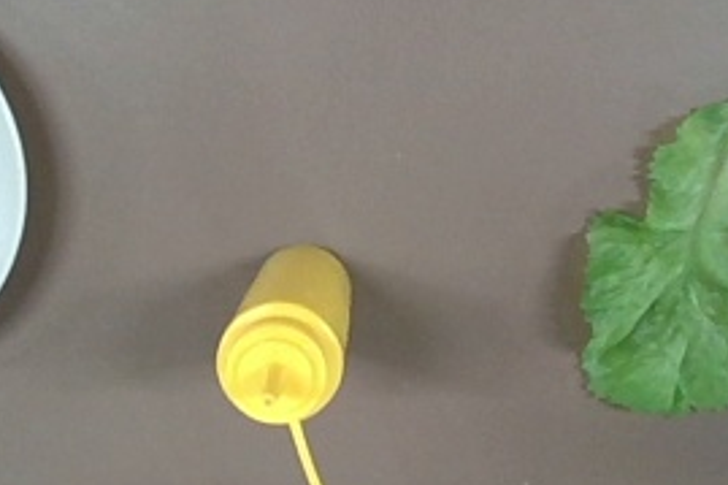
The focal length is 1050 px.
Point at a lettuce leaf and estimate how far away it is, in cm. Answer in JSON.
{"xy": [694, 296], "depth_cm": 51.9}
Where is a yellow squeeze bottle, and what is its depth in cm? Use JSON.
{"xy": [280, 353], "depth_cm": 38.2}
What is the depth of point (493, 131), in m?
0.519
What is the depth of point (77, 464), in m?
0.550
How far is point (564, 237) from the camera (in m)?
0.527
